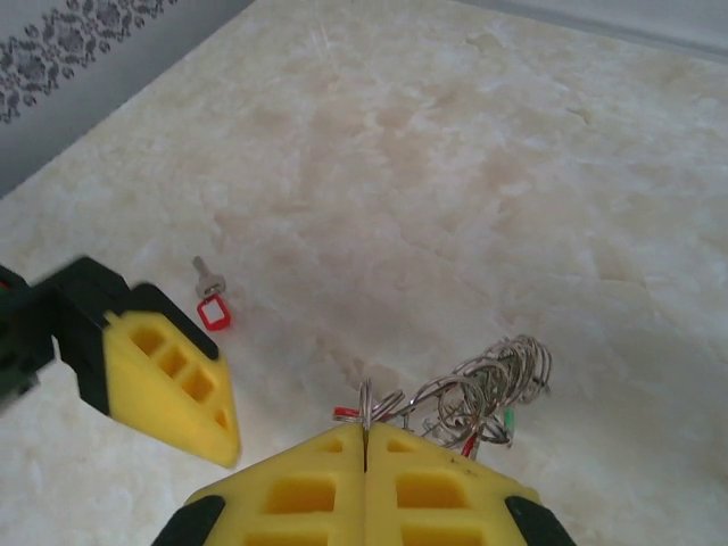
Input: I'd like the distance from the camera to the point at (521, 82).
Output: 451 mm
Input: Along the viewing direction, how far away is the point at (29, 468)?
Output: 349 mm
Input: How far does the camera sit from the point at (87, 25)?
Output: 573 mm
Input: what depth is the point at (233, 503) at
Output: 63 mm
